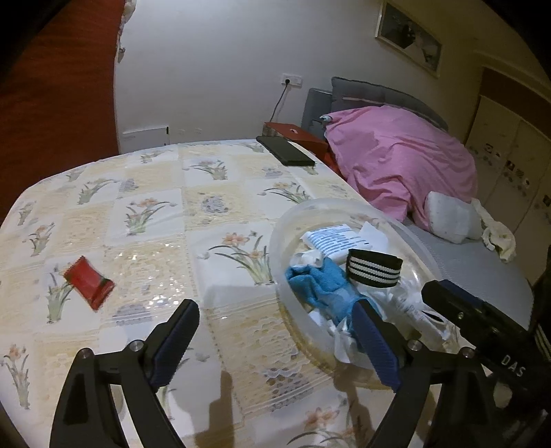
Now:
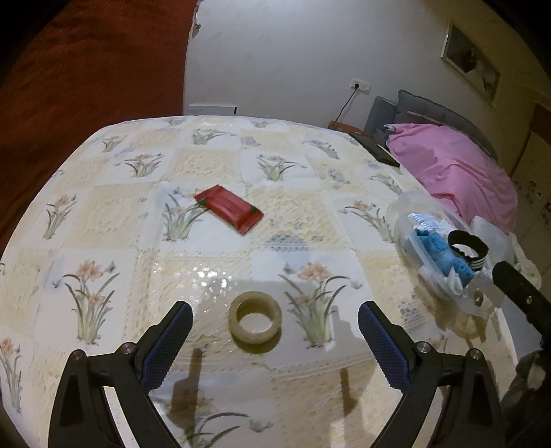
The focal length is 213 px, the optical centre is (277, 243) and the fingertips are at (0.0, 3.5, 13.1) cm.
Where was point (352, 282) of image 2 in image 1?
[197, 353]
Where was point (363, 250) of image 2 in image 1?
[219, 306]
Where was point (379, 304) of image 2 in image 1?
[233, 376]
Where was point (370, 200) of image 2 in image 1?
[250, 228]
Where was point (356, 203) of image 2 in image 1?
[227, 238]
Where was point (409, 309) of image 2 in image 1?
[285, 376]
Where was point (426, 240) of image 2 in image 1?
[308, 280]
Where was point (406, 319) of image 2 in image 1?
[277, 390]
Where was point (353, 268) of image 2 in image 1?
[199, 336]
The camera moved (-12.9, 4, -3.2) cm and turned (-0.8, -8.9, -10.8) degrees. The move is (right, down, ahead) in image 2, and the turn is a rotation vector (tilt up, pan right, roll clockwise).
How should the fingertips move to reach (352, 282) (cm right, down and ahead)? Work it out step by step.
In image 1: (197, 353)
Lens distortion: too large to triangulate
Depth ~ 19.1 cm
Right of the camera ~ 7.1 cm
Down from the camera ~ 3.7 cm
From the fingertips = (right, down, depth) - fingertips = (7.1, 3.7, 19.1) - (0.0, 3.5, 13.1) = (7.1, 0.2, 6.0) cm
Between the fingers? no
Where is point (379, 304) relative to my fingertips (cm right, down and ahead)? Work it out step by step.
In image 1: (233, 376)
Lens distortion: too large to triangulate
Depth ~ 17.9 cm
Right of the camera ~ 9.7 cm
Down from the camera ~ 5.8 cm
From the fingertips = (right, down, depth) - fingertips = (9.7, 5.8, 17.9) - (0.0, 3.5, 13.1) = (9.7, 2.3, 4.8) cm
Between the fingers? no
